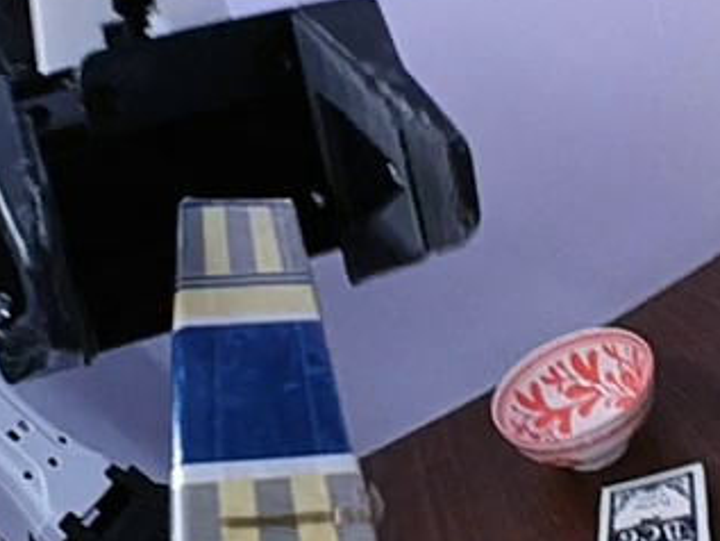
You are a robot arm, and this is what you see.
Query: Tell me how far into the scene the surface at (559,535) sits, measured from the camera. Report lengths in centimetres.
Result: 45.9 cm
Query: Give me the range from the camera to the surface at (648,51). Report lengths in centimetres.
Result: 63.2 cm
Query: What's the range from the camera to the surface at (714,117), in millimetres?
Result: 662 mm
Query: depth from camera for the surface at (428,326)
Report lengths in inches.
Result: 26.3 in
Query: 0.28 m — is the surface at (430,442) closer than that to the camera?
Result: No
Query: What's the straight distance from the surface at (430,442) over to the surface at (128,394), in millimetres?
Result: 255 mm
